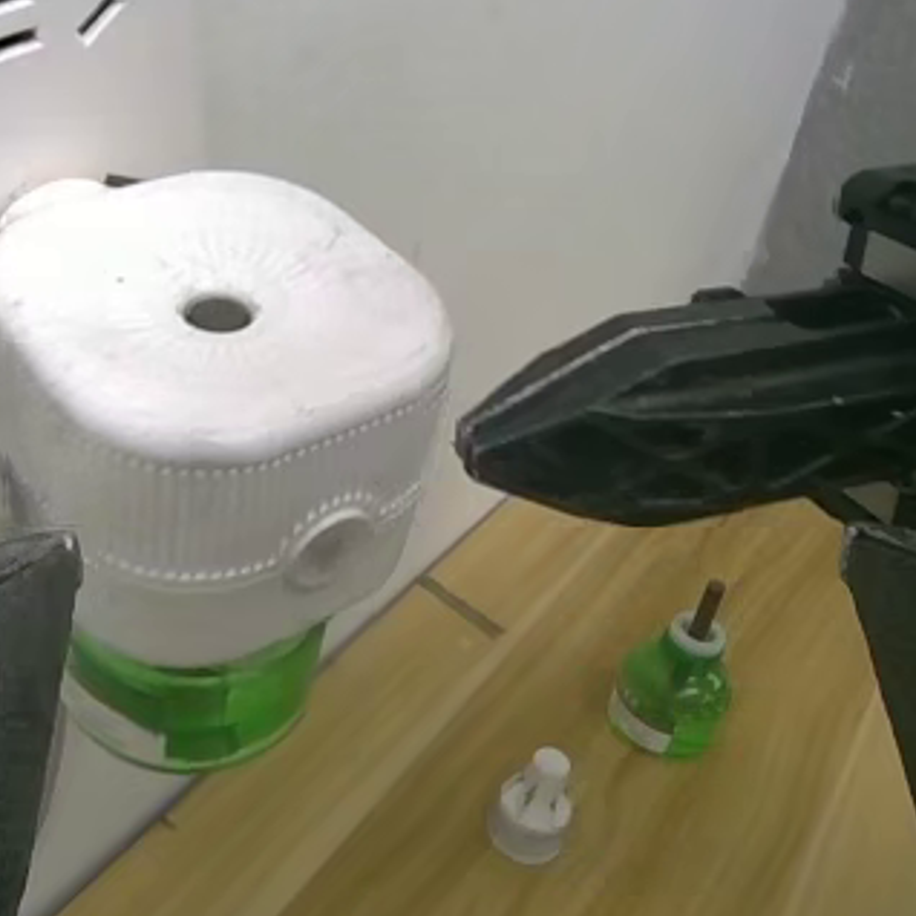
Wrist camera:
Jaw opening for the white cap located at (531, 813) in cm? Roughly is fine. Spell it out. three centimetres
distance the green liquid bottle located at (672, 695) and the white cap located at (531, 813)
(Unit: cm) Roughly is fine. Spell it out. eight centimetres
